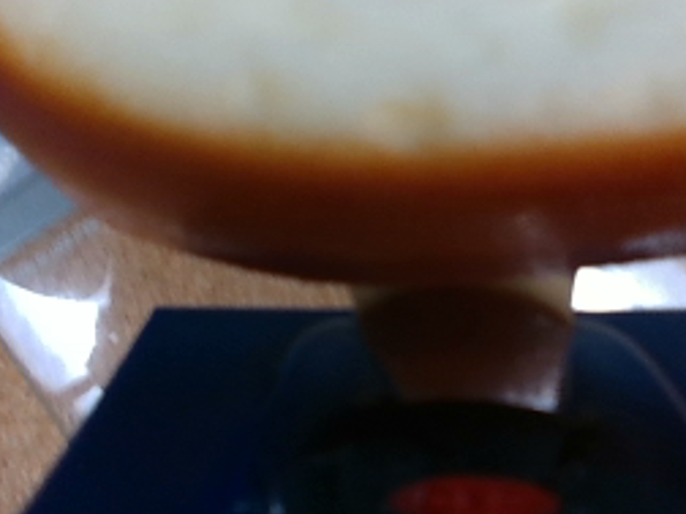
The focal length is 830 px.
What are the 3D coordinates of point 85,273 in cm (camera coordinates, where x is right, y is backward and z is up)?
(-7.5, -24.7, -0.5)

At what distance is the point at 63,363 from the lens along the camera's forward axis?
0.802 ft

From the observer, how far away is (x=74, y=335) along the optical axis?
0.805 feet

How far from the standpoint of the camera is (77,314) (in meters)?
0.25

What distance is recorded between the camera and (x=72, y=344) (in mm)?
245

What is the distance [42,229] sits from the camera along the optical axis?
18.3 centimetres

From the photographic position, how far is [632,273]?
23.2cm

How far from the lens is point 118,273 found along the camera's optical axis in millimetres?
246

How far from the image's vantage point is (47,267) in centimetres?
24.8

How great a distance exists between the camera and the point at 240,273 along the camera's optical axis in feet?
0.80
